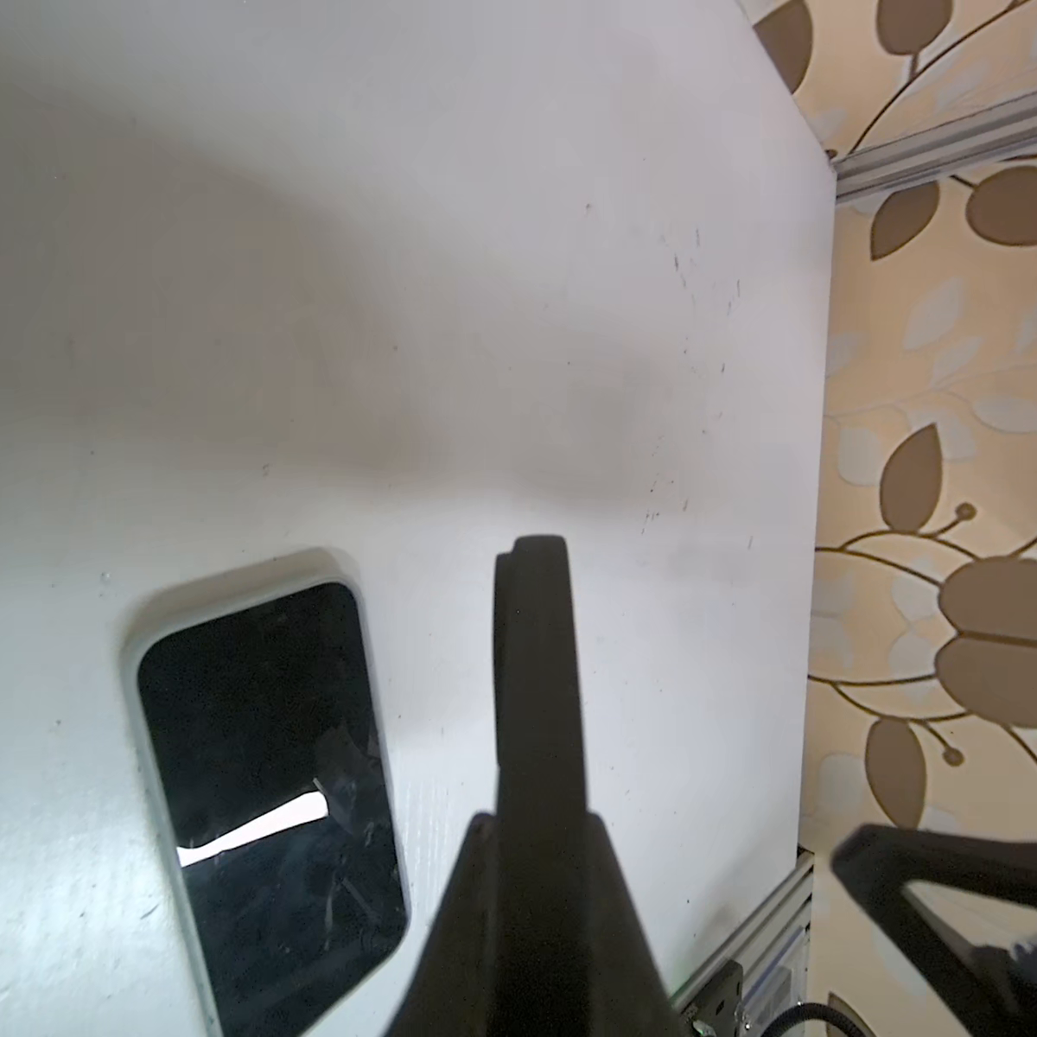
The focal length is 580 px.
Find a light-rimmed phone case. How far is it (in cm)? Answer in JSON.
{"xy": [265, 789], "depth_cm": 19.1}
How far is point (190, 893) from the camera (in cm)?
17.6
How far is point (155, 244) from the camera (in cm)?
17.2
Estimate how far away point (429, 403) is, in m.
0.246
